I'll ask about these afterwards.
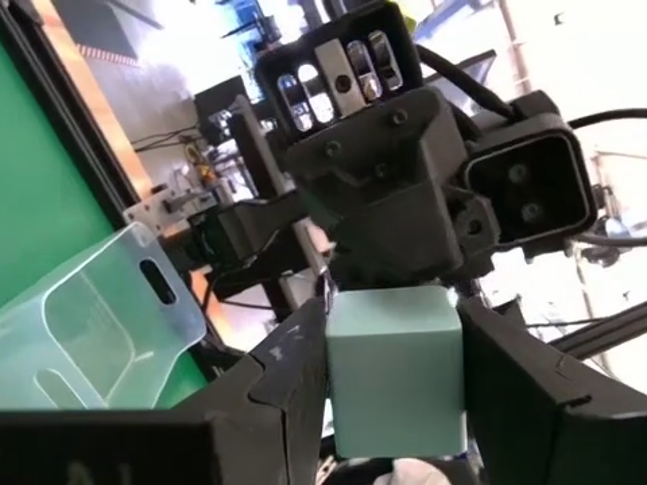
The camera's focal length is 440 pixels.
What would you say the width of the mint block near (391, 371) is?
2.8 centimeters.
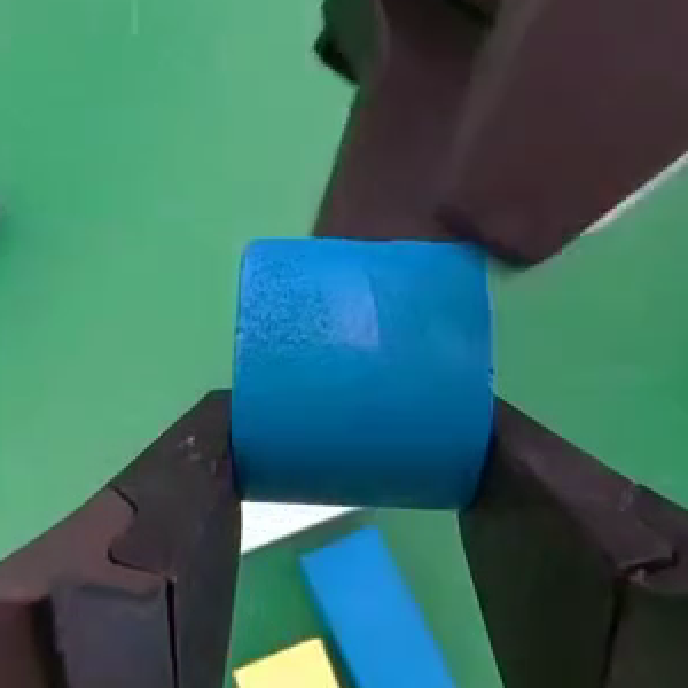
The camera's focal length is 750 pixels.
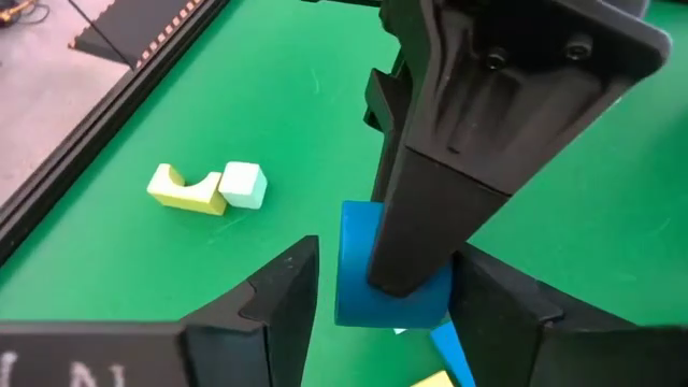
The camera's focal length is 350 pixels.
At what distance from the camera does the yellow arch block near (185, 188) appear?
29.1 centimeters.
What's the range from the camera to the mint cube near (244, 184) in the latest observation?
29.0 centimeters.
